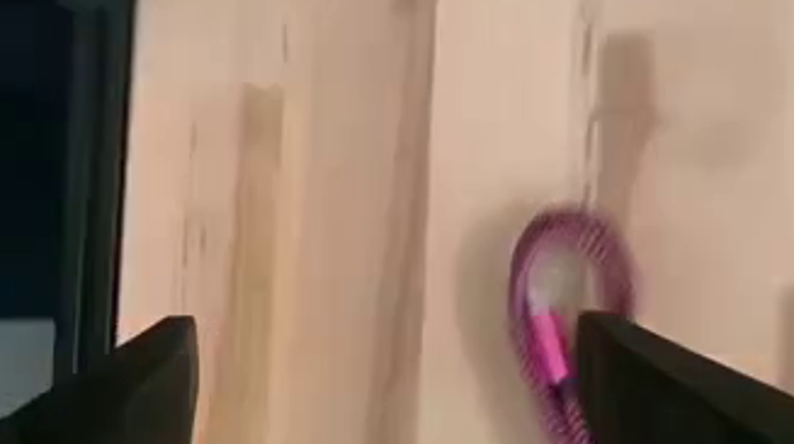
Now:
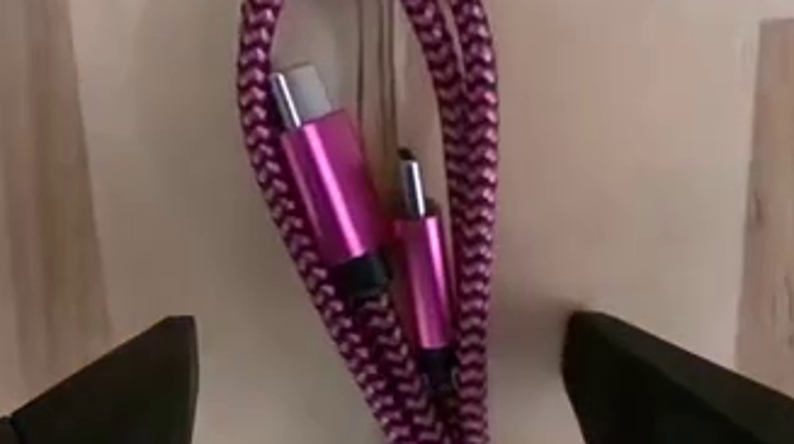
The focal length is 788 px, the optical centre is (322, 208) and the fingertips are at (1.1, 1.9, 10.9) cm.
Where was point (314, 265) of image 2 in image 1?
[538, 382]
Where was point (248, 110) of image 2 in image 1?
[513, 302]
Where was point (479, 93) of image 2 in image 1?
[629, 307]
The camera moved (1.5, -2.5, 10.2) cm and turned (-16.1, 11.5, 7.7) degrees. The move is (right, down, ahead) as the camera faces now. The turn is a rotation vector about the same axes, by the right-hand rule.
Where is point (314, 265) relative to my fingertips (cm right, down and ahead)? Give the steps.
Match in image 1: (538, 382)
Lens distortion: small
Without the rotation = (538, 382) rotated by (16.1, -11.5, -7.7) degrees = (378, 137)
Parallax in y = 137 - 265 = -128 px
Pixels from centre = 137 - 208 = -71 px
Depth = (focal length * move down - pixels from centre * move ahead) / parallax = (788 * (-2.5) - (-71) * 10.2) / (-128) = (-1970 - (-724.2)) / (-128) = -1245.8 / (-128) = 9.7 cm
Right of the camera = (x - centre x) * depth / focal length = (314 - 322) * 9.7 / 788 = -0.1 cm
Down from the camera = (y - centre y) * depth / focal length = (265 - 208) * 9.7 / 788 = 0.7 cm
From the fingertips = (right, down, depth) - fingertips = (-0.1, 0.7, 9.7) - (1.1, 1.9, 10.9) = (-1.2, -1.2, -1.2) cm
Between the fingers? maybe
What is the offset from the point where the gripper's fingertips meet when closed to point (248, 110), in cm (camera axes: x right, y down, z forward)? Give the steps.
Match in image 1: (513, 302)
Lens distortion: small
Without the rotation = (513, 302) rotated by (16.1, -11.5, -7.7) degrees = (347, 64)
Parallax in x = 347 - 248 = 99 px
Pixels from centre = 347 - 322 = 25 px
Depth = (focal length * move right - pixels from centre * move ahead) / parallax = (788 * 1.5 - 25 * 10.2) / 99 = (1182 - 255) / 99 = 927 / 99 = 9.4 cm
Right of the camera = (x - centre x) * depth / focal length = (248 - 322) * 9.4 / 788 = -0.9 cm
Down from the camera = (y - centre y) * depth / focal length = (110 - 208) * 9.4 / 788 = -1.2 cm
From the fingertips = (right, down, depth) - fingertips = (-0.9, -1.2, 9.4) - (1.1, 1.9, 10.9) = (-2.0, -3.1, -1.5) cm
Between the fingers? no
